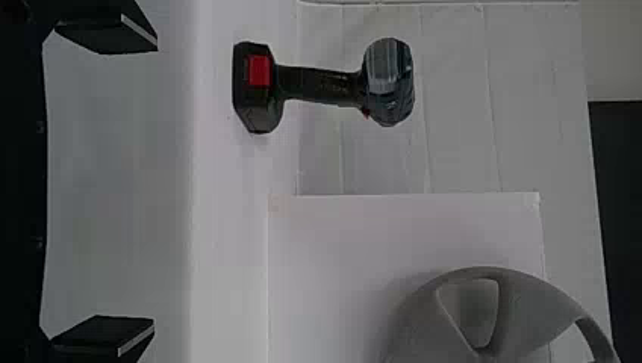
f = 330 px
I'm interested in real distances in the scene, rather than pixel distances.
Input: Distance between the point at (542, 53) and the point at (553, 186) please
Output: 460 millimetres
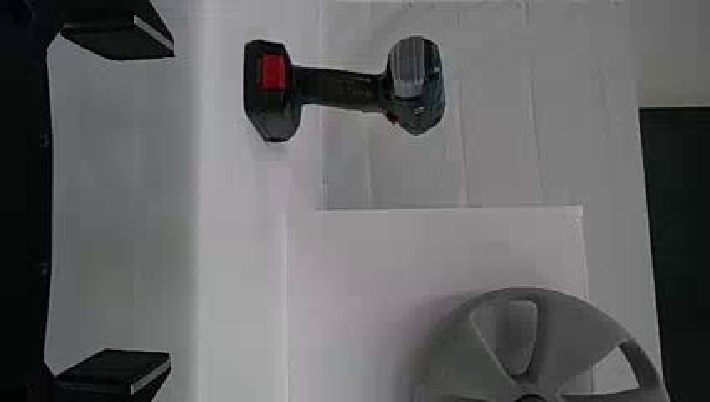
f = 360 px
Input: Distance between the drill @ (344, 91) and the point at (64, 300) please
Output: 236 millimetres
